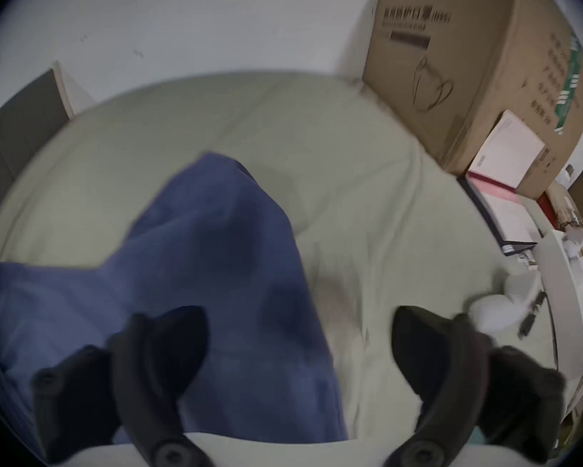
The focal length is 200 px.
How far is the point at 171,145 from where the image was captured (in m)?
0.26

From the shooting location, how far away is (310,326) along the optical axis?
0.381 feet

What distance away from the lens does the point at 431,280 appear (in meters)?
0.16

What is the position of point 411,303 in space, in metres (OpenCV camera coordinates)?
(0.103, 0.063, 0.149)

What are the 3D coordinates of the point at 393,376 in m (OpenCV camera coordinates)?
(0.075, 0.110, 0.116)

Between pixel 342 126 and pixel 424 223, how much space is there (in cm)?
22.0

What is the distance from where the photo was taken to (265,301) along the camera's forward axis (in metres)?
0.12

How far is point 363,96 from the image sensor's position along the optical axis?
0.45m

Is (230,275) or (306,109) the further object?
(306,109)

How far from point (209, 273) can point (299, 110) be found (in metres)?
0.35

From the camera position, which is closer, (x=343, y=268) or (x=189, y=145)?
(x=343, y=268)

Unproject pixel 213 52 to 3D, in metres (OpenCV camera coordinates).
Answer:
(-0.301, -0.671, 0.514)

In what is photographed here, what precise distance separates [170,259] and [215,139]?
21.1 cm

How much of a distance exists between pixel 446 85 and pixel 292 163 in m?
0.34

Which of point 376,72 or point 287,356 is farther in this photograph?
point 376,72

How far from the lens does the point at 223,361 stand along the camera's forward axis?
0.383ft

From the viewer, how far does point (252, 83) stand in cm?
44.9

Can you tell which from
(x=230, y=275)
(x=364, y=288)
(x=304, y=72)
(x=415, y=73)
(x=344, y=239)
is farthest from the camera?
(x=304, y=72)

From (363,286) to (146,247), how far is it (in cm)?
17.9

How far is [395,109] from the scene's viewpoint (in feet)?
1.36

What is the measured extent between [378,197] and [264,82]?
0.49 meters

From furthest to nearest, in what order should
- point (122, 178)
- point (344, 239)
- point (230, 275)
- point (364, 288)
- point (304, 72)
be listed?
point (304, 72)
point (122, 178)
point (344, 239)
point (364, 288)
point (230, 275)

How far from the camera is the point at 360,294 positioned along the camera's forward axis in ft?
0.50
